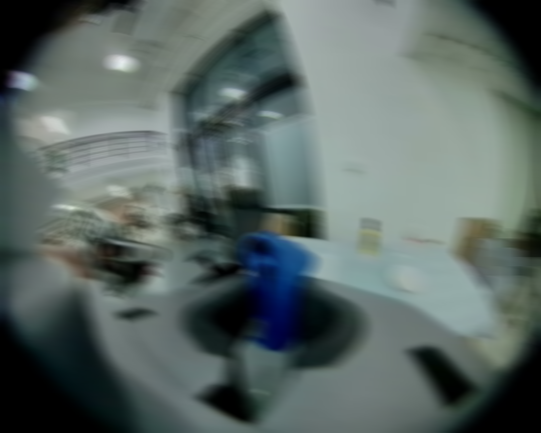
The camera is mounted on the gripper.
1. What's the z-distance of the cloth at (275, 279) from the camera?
0.086 m.
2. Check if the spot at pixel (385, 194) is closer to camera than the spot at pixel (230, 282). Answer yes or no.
No.
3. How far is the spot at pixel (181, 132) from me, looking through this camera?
2.939 m.
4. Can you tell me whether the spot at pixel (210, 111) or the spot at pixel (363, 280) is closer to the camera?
The spot at pixel (363, 280).
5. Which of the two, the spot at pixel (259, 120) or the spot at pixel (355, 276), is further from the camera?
The spot at pixel (259, 120).
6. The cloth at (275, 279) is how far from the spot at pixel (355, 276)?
0.597 m.
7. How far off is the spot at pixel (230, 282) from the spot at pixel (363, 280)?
0.611 m.
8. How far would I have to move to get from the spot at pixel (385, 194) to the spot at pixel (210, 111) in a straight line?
3.126 m.
